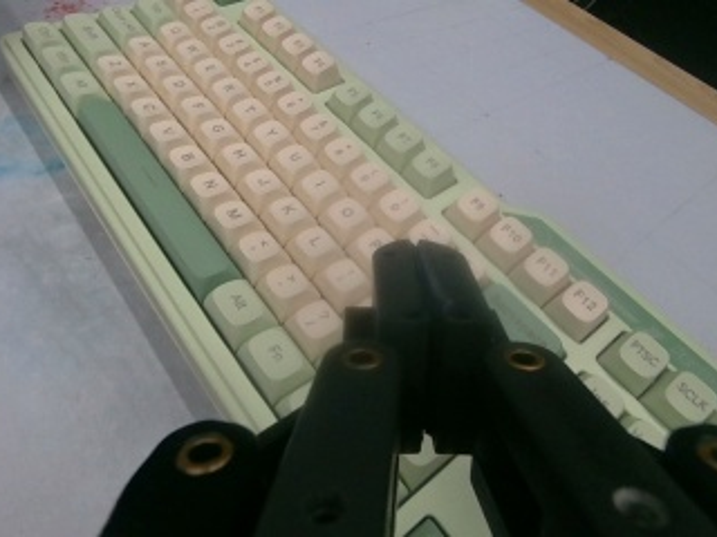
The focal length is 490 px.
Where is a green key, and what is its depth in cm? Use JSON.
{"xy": [198, 256], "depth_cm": 17.7}
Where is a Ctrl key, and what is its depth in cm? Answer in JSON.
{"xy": [680, 399], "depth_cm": 16.2}
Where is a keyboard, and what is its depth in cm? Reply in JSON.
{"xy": [254, 168], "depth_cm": 20.8}
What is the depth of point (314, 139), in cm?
21.7
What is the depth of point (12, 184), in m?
0.22
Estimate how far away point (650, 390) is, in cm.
17.0
